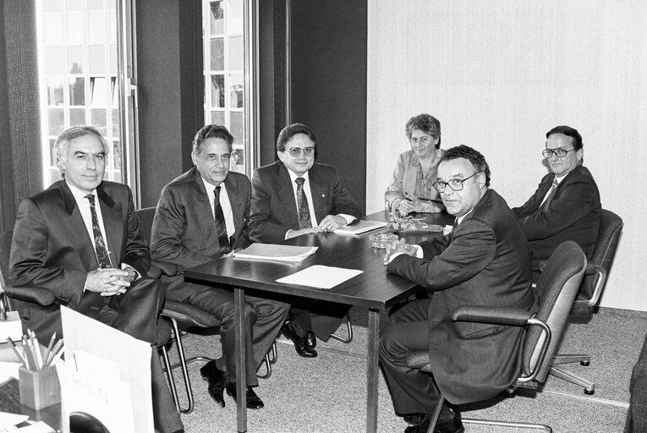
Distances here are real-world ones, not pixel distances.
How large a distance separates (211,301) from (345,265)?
84 centimetres

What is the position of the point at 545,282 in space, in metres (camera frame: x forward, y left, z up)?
(3.39, -1.06, -0.32)

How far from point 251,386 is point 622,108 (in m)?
3.83

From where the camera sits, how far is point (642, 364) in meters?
2.03

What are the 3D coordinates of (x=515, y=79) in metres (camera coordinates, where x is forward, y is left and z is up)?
(6.08, -1.65, 1.18)

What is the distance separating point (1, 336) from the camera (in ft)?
6.78

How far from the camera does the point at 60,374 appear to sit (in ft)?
4.89

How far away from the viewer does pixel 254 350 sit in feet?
12.9

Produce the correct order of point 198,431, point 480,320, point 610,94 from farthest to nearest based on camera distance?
1. point 610,94
2. point 198,431
3. point 480,320

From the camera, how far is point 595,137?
5.84 meters

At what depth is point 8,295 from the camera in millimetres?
3299

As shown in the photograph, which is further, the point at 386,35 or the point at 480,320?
the point at 386,35

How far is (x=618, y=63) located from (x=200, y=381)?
409 centimetres

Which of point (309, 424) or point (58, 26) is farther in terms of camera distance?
point (58, 26)

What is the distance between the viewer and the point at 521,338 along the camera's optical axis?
3.12 m

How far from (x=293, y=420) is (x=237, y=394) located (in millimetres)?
377

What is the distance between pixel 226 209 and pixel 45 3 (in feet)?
5.55

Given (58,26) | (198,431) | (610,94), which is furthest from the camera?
(610,94)

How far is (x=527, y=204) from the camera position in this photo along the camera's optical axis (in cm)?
551

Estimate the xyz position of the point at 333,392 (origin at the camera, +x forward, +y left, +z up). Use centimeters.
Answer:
(420, -6, -104)

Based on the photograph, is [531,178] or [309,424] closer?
[309,424]

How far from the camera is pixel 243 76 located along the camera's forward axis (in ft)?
20.9

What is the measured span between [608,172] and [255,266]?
3561 mm
